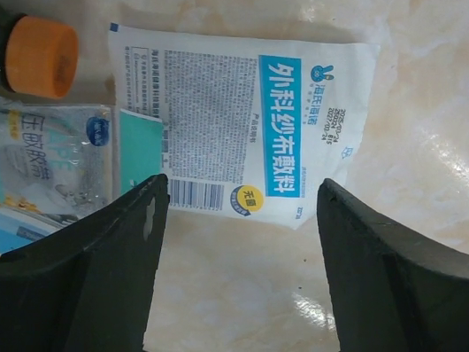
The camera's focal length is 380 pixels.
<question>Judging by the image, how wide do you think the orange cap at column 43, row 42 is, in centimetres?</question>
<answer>~2.6 centimetres.</answer>
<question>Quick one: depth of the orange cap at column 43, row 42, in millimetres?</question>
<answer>~134 millimetres.</answer>
